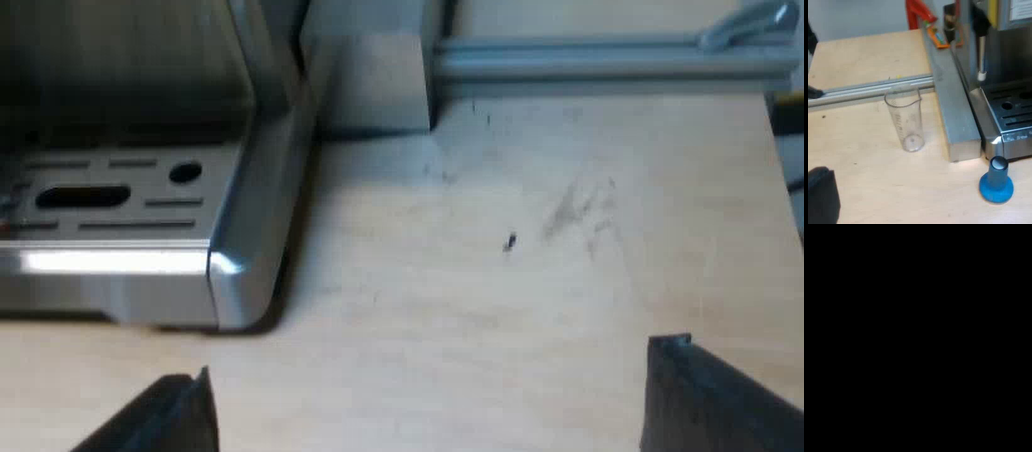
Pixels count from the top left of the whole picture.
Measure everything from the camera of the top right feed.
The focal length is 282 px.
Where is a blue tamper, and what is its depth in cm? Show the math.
Location: (996, 179)
Endpoints: (980, 179), (1011, 179)
Size in the image = 1011 - 980 = 31 px
Physical size ≈ 4.4 cm
Distance = focal length · physical size / size in the image = 282 · 4.4 / 31 = 40.0 cm
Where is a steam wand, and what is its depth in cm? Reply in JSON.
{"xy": [981, 51], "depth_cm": 44.9}
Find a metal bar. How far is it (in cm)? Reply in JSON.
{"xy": [954, 107], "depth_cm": 48.1}
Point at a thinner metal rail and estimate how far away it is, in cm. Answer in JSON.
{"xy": [861, 91], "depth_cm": 56.7}
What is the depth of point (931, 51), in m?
0.61
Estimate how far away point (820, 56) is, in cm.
71.5
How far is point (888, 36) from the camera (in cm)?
76.2
